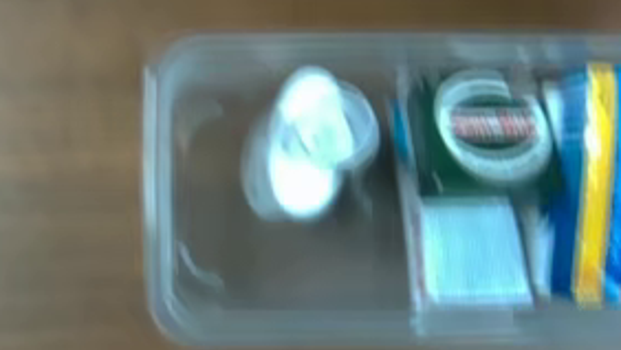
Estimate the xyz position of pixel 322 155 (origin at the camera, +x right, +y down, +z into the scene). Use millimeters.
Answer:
(4, -8, 295)

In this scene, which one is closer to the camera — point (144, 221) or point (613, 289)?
point (613, 289)

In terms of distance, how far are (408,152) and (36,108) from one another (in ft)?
0.661

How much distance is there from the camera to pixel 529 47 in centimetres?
44.3

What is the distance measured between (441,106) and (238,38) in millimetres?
120

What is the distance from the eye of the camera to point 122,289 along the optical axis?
0.384 m

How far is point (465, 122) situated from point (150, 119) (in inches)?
6.49

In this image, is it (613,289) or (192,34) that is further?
(192,34)

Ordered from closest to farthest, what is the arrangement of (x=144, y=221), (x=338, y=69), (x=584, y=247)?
(x=584, y=247), (x=144, y=221), (x=338, y=69)

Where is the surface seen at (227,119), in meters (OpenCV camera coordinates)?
(-0.047, -0.031, 0.401)

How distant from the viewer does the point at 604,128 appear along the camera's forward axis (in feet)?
1.185

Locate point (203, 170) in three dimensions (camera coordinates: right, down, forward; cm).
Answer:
(-6.1, -0.2, 39.7)

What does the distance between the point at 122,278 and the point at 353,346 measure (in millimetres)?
137

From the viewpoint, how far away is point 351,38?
1.378 feet

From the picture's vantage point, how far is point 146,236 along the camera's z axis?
388 millimetres

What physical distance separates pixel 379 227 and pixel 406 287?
38mm

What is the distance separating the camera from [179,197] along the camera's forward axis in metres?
0.393

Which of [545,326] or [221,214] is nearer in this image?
[221,214]

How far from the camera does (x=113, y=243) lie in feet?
1.260

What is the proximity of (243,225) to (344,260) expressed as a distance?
0.201 ft

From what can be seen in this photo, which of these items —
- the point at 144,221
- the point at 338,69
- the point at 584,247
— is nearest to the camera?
the point at 584,247

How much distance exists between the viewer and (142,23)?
0.393 meters

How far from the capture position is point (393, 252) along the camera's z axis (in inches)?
16.51
